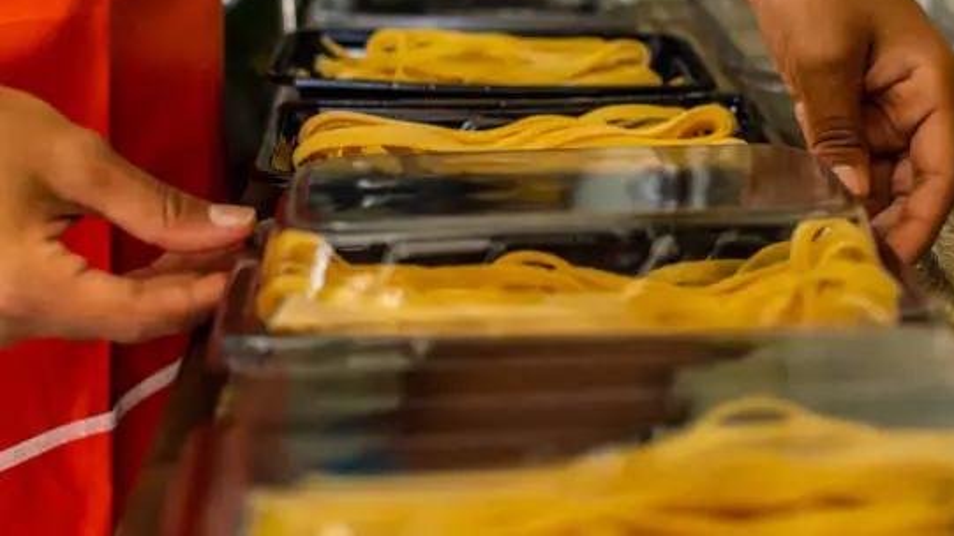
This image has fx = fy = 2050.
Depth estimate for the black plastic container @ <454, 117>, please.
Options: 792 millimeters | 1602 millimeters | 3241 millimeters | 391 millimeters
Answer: 792 millimeters
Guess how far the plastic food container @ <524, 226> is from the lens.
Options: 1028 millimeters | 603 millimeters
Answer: 603 millimeters
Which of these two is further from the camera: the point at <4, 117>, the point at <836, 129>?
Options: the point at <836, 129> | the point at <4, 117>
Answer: the point at <836, 129>
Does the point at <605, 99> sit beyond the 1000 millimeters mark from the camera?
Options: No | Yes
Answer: No
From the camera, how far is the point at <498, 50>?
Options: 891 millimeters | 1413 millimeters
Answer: 891 millimeters
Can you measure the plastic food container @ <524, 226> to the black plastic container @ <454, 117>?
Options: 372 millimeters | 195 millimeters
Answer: 195 millimeters
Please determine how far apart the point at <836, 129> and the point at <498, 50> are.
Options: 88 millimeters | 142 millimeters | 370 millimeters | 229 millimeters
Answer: 229 millimeters
